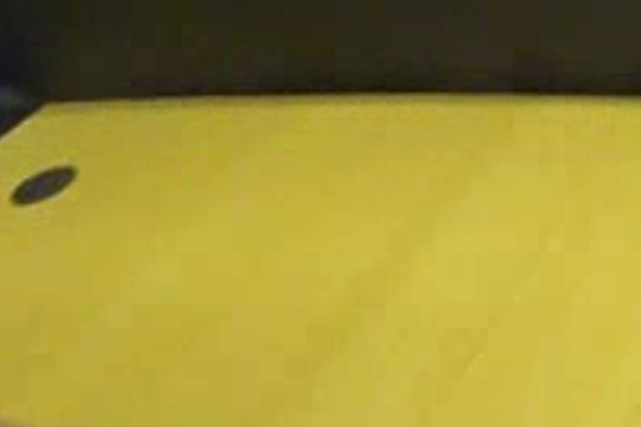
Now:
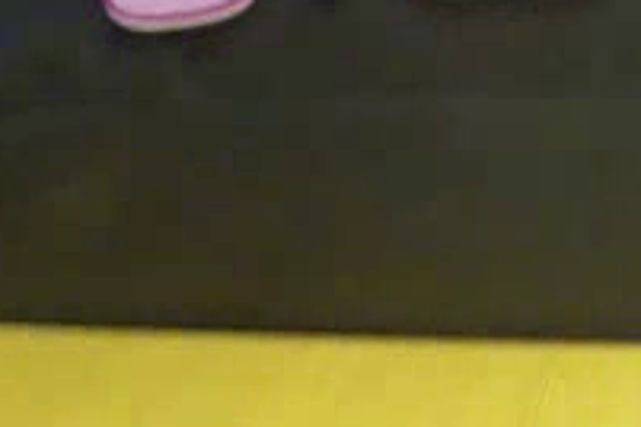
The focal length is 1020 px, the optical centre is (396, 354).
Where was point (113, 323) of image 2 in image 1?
[276, 92]
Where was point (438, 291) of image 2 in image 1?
out of view
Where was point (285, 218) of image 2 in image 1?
out of view
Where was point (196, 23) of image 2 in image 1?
out of view
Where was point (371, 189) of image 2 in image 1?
out of view
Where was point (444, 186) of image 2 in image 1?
out of view
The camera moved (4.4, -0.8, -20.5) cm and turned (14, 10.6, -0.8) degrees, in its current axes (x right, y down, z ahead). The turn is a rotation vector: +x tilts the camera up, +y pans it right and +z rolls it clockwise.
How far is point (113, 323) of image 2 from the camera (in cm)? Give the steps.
Same point in image 1: (276, 92)
Lens distortion: too large to triangulate
Depth ≈ 92.6 cm
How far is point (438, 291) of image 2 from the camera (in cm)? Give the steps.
Same point in image 1: out of view, so can't triangulate
Depth ≈ 79.5 cm
